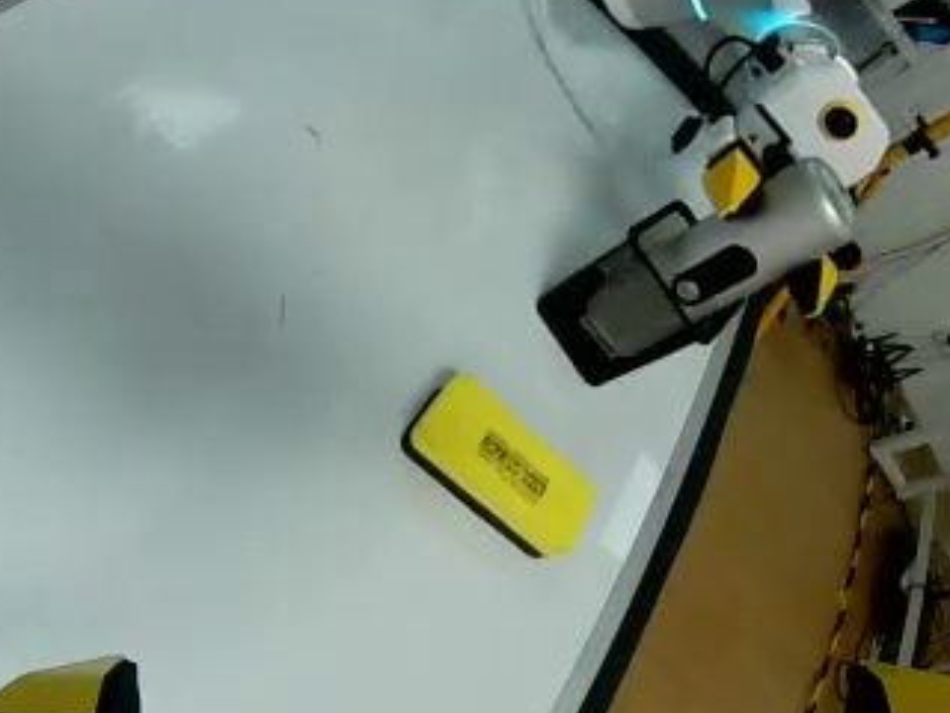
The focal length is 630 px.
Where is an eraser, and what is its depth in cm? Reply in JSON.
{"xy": [500, 461], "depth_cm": 33.5}
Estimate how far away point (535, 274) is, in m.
0.42
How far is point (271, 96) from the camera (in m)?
0.35
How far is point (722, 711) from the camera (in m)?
1.43
